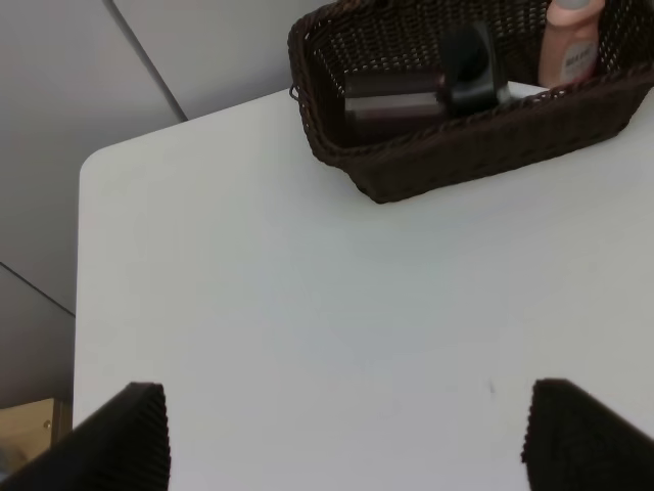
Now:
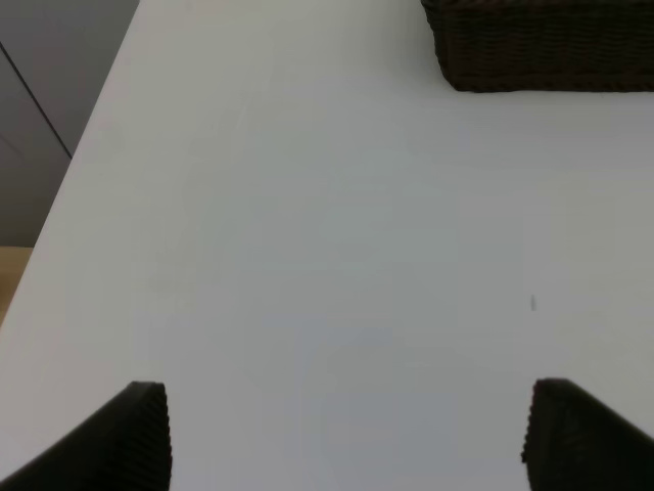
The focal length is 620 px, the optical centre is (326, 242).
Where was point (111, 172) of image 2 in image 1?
[114, 365]
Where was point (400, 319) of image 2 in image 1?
[391, 437]
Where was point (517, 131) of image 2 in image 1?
[439, 231]
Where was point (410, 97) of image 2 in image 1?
[343, 221]
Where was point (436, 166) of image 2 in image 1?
[382, 283]
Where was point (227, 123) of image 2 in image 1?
[197, 288]
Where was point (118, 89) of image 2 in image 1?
[92, 280]
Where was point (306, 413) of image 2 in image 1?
out of view
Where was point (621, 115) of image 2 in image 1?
[518, 192]
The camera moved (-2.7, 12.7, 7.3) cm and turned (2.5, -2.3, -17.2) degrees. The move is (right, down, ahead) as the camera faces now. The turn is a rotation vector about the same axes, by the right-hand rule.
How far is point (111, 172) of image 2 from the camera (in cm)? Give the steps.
In image 1: (114, 365)
Lens distortion: small
With the camera's turn undone = (114, 365) rotated by (-2.5, 2.3, 17.2) degrees = (109, 327)
Shift in y = 327 − 172 = 155 px
Pixels from centre = 327 − 242 = 85 px
Depth = (focal length × move down − pixels from centre × move ahead) ÷ shift = (620 × 12.7 − 85 × 7.3) ÷ 155 = (7874 − 620.5) ÷ 155 = 7253.5 ÷ 155 = 46.8 cm
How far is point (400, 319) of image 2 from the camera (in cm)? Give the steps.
In image 1: (391, 437)
Lens distortion: small
With the camera's turn undone = (391, 437) rotated by (-2.5, 2.3, 17.2) degrees = (351, 482)
Shift in y = 482 − 319 = 163 px
Pixels from centre = 482 − 242 = 240 px
Depth = (focal length × move down − pixels from centre × move ahead) ÷ shift = (620 × 12.7 − 240 × 7.3) ÷ 163 = (7874 − 1752) ÷ 163 = 6122 ÷ 163 = 37.6 cm
